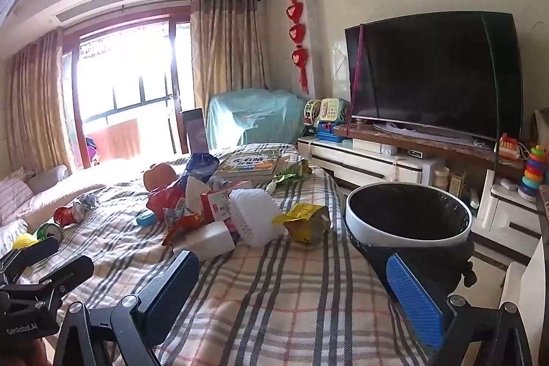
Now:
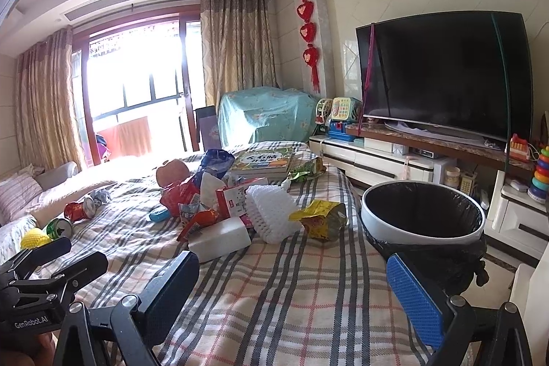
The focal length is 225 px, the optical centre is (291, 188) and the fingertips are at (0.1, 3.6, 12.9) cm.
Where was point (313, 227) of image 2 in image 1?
[296, 231]
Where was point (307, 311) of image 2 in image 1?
[290, 315]
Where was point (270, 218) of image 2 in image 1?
[253, 222]
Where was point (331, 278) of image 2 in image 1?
[314, 282]
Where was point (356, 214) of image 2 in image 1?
[340, 216]
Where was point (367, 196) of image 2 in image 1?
[352, 198]
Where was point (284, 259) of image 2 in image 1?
[268, 263]
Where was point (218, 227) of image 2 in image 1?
[202, 232]
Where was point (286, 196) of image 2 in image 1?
[269, 200]
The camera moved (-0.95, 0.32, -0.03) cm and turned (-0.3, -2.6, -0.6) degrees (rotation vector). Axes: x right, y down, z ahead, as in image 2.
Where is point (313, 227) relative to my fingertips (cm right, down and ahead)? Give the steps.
Match in image 1: (296, 231)
Lens distortion: small
With the camera's turn undone = (296, 231) rotated by (0.3, 2.6, 0.6) degrees = (306, 230)
Shift in x = 306 − 313 = -7 px, too small to triangulate
Depth by eye ≈ 29.4 cm
Right of the camera ≈ 2.9 cm
Down from the camera ≈ 5.3 cm
From the fingertips = (right, down, depth) − fingertips = (2.9, 5.3, 29.4) − (0.1, 3.6, 12.9) = (2.8, 1.7, 16.5) cm
Between the fingers? no
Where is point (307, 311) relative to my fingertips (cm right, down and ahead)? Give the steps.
Match in image 1: (290, 315)
Lens distortion: too large to triangulate
Depth by eye ≈ 19.4 cm
Right of the camera ≈ 1.5 cm
Down from the camera ≈ 11.9 cm
From the fingertips = (right, down, depth) − fingertips = (1.5, 11.9, 19.4) − (0.1, 3.6, 12.9) = (1.4, 8.3, 6.5) cm
Between the fingers? no
